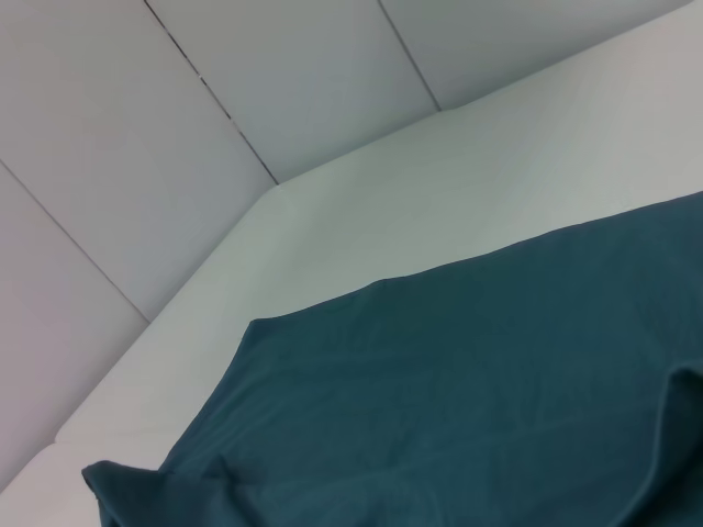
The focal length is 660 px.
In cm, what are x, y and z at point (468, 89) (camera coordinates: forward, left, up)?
(96.5, -16.0, 25.5)

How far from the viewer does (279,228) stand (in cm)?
100.9

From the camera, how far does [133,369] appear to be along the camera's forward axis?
0.880 m

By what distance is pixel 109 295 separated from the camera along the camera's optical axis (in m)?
0.974

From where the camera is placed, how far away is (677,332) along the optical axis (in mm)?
387

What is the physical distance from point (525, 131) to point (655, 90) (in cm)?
14.7

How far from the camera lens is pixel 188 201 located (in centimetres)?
110.9

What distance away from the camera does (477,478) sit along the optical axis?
385 mm

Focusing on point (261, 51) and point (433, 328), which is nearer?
point (433, 328)

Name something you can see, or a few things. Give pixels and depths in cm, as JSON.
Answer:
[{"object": "shirt", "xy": [461, 384], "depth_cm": 46.0}]

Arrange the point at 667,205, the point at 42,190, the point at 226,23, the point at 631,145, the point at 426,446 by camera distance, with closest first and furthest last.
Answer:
the point at 426,446, the point at 667,205, the point at 631,145, the point at 42,190, the point at 226,23

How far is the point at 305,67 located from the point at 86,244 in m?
0.431

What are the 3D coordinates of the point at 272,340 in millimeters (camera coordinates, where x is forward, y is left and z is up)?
(691, 88, -78)

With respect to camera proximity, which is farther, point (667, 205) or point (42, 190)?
point (42, 190)

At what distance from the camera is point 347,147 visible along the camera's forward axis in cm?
112.8

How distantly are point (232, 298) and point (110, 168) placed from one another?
308 mm

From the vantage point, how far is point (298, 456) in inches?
19.80

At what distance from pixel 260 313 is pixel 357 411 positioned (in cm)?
30.3
